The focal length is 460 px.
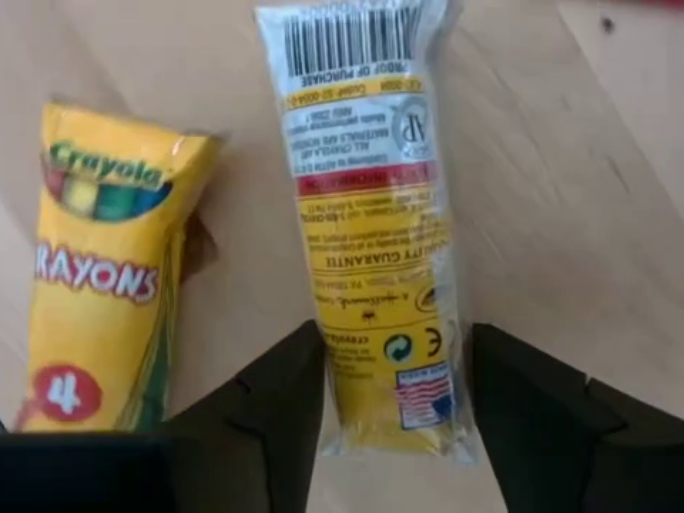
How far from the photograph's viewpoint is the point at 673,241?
9.8 centimetres

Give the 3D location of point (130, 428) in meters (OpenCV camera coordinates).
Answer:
(-0.048, 0.039, 0.105)

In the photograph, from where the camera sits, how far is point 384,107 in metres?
0.08

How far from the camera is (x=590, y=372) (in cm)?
10.6

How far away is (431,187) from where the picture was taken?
0.09m

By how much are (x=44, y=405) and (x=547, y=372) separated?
0.10 meters

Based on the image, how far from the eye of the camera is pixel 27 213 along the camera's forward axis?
0.12 metres

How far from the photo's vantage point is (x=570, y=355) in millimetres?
106

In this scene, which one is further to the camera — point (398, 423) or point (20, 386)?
point (20, 386)

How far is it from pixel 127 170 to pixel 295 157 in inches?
1.37

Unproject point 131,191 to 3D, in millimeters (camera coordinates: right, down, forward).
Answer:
(-43, -13, 94)

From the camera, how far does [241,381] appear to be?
0.07m

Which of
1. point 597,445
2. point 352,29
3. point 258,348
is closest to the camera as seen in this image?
point 597,445

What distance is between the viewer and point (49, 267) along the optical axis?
97 mm

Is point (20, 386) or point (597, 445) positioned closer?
point (597, 445)

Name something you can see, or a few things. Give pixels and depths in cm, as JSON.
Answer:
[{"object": "yellow barcoded crayon packet", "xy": [375, 214], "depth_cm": 8.6}]

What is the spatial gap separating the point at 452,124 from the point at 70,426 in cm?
10.7

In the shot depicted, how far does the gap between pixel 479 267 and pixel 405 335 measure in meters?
0.03
